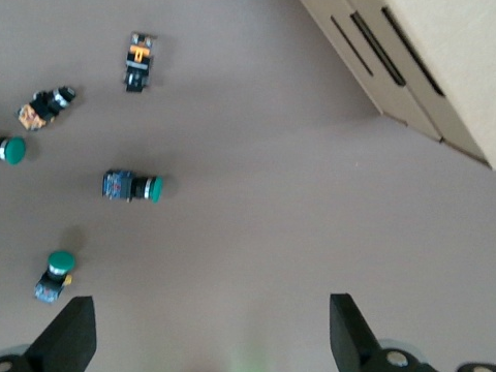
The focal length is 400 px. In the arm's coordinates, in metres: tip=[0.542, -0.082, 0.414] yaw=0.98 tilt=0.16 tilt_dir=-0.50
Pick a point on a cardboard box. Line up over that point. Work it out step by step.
Cardboard box: pixel (439, 3)
Going straight down, the gripper lands at: (223, 116)
Error right in the image ~ 0.164 m
Error up in the image ~ 0.128 m
Image right, in the arm's axes = (cos(yaw), sin(yaw)) = (cos(0.98), sin(0.98)) = (0.557, 0.830)
Image up, in the arm's axes = (-sin(yaw), cos(yaw)) = (-0.830, 0.557)
Move = error right * image right + error up * image up = 0.164 * (0.557, 0.830) + 0.128 * (-0.830, 0.557) = (-0.015, 0.207) m
Goal = tip + move = (0.542, -0.082) + (-0.015, 0.207) = (0.527, 0.125) m
Distance to move = sqrt((-0.015)**2 + 0.207**2) = 0.208 m
Already lined up (within 0.02 m)? 0.208 >= 0.02, so no
